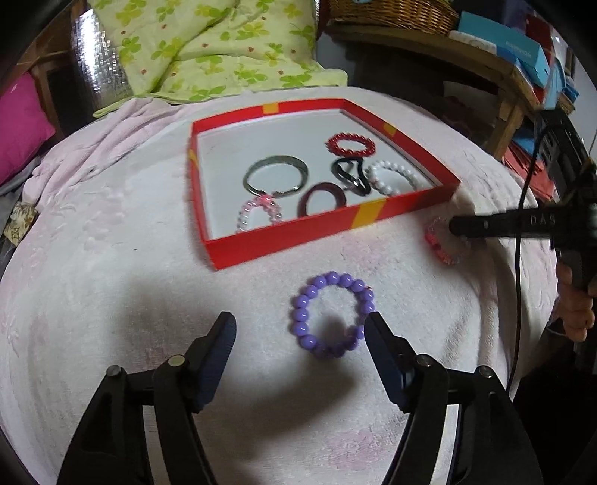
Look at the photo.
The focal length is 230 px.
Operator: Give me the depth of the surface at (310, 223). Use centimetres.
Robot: 15.9 cm
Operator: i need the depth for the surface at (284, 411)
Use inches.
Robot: 4.4 in
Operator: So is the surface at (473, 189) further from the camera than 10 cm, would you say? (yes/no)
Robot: yes
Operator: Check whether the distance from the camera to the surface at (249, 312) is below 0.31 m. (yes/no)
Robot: yes
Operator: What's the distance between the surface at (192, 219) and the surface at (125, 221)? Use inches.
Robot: 3.6 in
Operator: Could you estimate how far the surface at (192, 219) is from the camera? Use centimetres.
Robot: 20.1 cm
